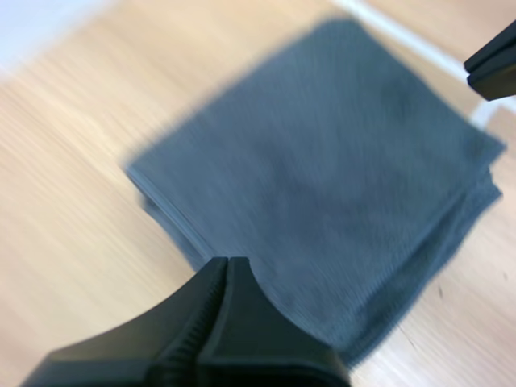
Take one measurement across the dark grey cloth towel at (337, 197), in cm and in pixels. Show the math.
True span ≈ 17.1 cm
Edge pixels: (217, 97), (431, 275)
Apparent span = √((431 − 217)² + (275 − 97)²) = 278 px
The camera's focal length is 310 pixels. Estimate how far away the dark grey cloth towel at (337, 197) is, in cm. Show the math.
Depth = focal length × true span ÷ apparent span = 310 × 17.1 ÷ 278 = 19.1 cm
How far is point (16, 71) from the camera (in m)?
0.24
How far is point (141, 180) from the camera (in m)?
0.17
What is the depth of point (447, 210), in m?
0.18
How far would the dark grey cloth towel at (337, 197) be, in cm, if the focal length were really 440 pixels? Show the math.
Depth = focal length × true span ÷ apparent span = 440 × 17.1 ÷ 278 = 27.1 cm
